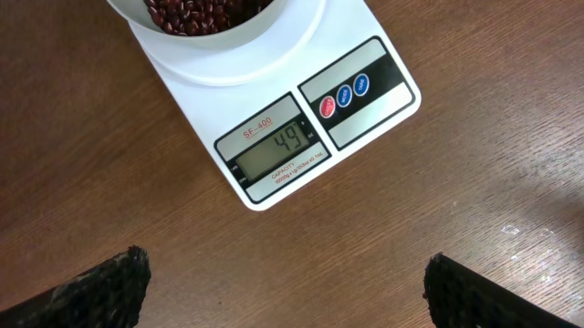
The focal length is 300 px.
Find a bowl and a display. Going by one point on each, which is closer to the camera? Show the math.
Bowl: pixel (242, 35), depth: about 17.8 cm
Display: pixel (286, 141), depth: about 21.4 cm
Depths: 17.8 < 21.4
Closer: bowl
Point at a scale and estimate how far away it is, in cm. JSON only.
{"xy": [290, 98], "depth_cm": 21.1}
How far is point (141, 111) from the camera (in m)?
0.239
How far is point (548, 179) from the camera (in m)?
0.222
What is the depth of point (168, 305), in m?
0.235
